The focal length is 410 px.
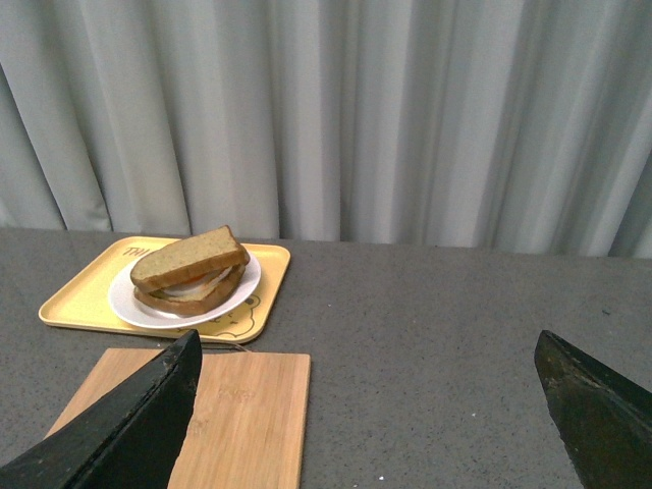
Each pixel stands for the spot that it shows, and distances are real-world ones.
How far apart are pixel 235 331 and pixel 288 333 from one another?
0.066m

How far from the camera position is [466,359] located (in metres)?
0.473

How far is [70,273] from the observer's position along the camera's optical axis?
632 millimetres

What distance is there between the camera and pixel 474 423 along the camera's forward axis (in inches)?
15.71

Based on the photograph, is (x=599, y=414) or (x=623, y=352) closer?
(x=599, y=414)

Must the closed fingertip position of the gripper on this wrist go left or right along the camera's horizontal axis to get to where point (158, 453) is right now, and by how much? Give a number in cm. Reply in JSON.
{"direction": "left", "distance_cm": 4.1}

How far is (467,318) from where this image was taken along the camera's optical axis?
53.8 centimetres

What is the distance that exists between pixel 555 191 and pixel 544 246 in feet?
0.342

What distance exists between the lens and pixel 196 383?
0.316 feet

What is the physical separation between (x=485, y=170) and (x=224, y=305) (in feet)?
1.476

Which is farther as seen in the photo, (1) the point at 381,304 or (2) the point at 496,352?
(1) the point at 381,304

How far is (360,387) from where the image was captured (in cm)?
43.5

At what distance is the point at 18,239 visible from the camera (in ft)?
2.379

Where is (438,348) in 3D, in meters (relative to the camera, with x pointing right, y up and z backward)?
(0.135, -0.120, -0.488)

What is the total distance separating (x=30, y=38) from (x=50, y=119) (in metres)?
0.112

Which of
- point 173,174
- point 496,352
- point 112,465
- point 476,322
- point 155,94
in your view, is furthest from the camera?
point 173,174

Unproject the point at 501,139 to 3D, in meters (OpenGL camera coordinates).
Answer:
(0.271, 0.171, -0.625)

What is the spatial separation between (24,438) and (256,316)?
10.35 inches

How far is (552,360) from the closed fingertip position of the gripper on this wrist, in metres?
0.045

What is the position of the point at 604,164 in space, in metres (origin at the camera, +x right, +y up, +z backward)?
(0.441, 0.135, -0.637)

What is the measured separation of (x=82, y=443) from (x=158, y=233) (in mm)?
719

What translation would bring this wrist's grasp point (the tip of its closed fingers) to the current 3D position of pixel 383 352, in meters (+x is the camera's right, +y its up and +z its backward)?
(0.060, -0.100, -0.381)

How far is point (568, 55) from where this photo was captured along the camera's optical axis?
564mm

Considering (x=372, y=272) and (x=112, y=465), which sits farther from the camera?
(x=372, y=272)

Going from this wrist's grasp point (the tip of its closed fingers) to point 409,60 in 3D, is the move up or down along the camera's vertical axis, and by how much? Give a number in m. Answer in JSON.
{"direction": "up", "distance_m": 0.293}

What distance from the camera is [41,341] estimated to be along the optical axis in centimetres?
50.1

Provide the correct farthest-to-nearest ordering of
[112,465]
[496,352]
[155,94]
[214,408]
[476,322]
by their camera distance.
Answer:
1. [155,94]
2. [476,322]
3. [496,352]
4. [214,408]
5. [112,465]
